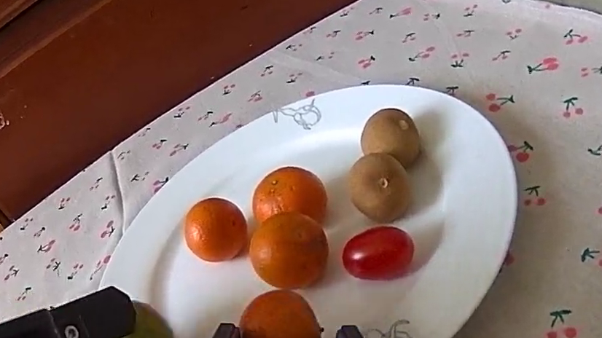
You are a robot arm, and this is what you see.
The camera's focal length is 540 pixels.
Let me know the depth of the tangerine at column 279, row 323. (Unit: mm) ~139 mm
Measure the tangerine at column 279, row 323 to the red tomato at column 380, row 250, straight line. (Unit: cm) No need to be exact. ~7 cm
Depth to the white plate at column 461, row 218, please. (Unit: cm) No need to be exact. ~20 cm
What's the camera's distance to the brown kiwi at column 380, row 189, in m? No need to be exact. ~0.21 m
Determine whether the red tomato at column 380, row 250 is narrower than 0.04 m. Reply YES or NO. YES
